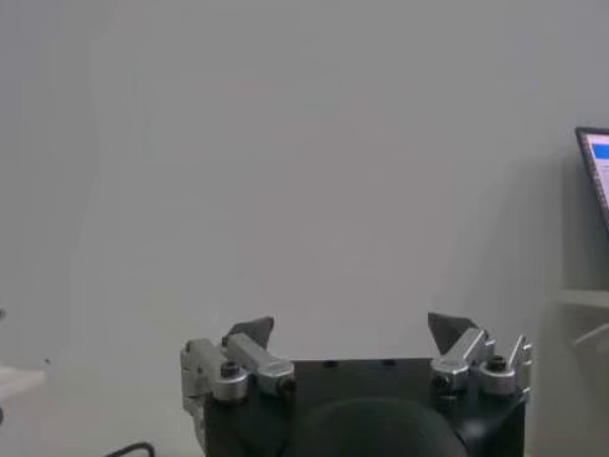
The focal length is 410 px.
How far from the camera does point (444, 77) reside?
64.1cm

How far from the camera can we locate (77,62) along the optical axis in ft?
1.897

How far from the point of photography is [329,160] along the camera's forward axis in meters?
0.606

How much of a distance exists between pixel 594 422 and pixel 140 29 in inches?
34.99

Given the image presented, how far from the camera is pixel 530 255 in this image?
24.41 inches

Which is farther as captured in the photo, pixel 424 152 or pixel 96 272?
pixel 424 152

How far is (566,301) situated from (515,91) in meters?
0.349

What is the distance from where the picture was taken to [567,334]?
604 mm

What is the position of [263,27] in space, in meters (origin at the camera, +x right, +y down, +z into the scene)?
(-0.059, -0.296, 0.614)

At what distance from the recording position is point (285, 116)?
606 mm

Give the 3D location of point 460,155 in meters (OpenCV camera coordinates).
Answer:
(0.248, -0.115, 0.629)

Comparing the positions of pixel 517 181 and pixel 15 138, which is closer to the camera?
pixel 15 138

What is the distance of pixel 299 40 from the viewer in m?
0.619

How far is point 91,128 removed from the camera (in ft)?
1.881

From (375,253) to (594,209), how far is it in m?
0.392

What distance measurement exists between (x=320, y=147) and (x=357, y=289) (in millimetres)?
216

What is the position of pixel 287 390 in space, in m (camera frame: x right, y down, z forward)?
(-0.006, 0.058, 0.147)

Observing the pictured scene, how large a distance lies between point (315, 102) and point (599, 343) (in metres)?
0.533

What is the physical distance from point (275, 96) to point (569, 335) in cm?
58.6

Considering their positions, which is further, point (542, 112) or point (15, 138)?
point (542, 112)

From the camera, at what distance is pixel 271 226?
1.920 feet
